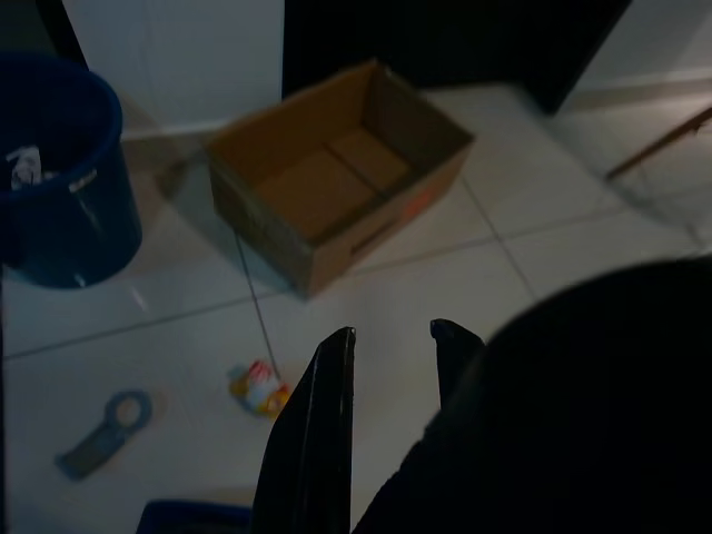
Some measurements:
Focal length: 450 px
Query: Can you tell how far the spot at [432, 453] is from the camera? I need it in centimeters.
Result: It's about 6.8 cm away.
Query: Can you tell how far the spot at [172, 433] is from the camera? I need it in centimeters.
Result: It's about 71.8 cm away.
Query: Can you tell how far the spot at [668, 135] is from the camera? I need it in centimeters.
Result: It's about 110.1 cm away.
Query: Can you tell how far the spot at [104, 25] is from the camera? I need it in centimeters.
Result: It's about 71.5 cm away.
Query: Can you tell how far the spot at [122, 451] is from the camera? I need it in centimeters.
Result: It's about 69.5 cm away.
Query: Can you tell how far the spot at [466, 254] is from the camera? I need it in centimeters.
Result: It's about 99.6 cm away.
